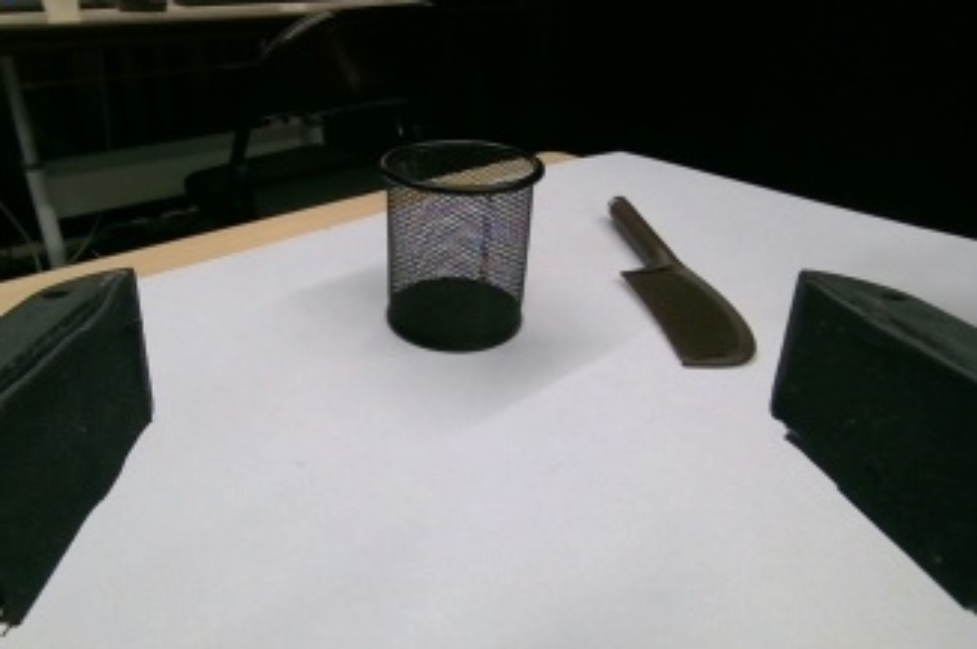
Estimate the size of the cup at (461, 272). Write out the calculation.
Physical size ~ 12.6 cm
Edges: (461, 141), (461, 349)
Size in pixels = 349 - 141 = 208 px
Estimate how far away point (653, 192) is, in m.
0.625
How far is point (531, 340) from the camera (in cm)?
38.3
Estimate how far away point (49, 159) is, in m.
1.625
